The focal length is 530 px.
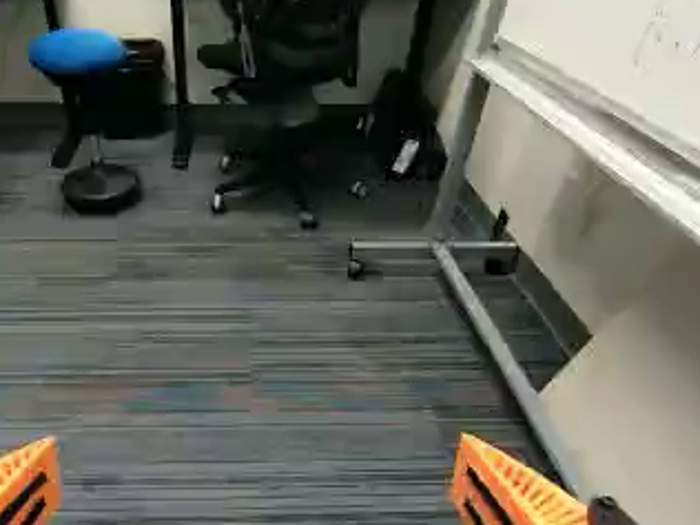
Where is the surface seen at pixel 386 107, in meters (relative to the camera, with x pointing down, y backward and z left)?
(-0.737, -2.730, -0.150)

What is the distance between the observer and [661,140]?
3.030 ft

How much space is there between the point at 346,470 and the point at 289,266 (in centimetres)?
82.0

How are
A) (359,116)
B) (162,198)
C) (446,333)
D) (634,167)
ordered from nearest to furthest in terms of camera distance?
(634,167)
(446,333)
(162,198)
(359,116)

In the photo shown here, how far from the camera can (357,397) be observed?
134.1 centimetres

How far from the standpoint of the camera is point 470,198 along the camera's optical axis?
2.244m

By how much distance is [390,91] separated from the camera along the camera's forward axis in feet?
9.005

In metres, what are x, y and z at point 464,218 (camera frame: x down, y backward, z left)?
(-0.162, -2.192, -0.419)

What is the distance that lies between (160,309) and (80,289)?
28.4 cm

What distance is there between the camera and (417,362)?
1482mm

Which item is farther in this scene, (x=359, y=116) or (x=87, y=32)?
(x=359, y=116)

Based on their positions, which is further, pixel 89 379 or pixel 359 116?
pixel 359 116

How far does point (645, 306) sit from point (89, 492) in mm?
1186

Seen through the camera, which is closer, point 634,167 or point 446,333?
point 634,167

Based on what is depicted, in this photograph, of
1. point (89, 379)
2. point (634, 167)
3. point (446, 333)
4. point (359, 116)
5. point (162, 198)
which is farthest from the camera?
point (359, 116)

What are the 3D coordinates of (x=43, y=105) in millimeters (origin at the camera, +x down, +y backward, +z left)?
(-844, -2633, 1614)

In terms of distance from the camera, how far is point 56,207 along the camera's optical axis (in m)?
1.953

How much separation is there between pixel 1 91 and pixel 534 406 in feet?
9.263

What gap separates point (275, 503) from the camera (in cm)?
104.4

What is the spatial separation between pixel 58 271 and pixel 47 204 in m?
0.505

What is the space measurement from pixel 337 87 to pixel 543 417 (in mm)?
2125

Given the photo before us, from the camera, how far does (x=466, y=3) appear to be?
2388 millimetres

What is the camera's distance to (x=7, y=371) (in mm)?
1214
